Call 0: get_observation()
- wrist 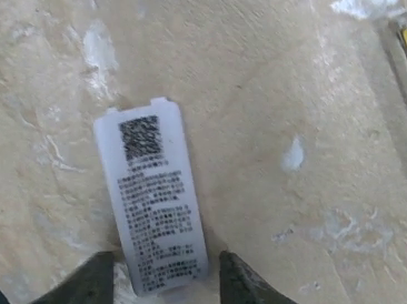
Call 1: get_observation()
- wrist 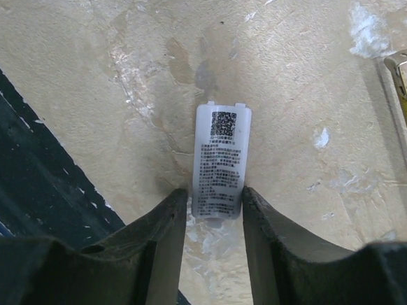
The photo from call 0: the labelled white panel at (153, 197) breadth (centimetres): 2.6
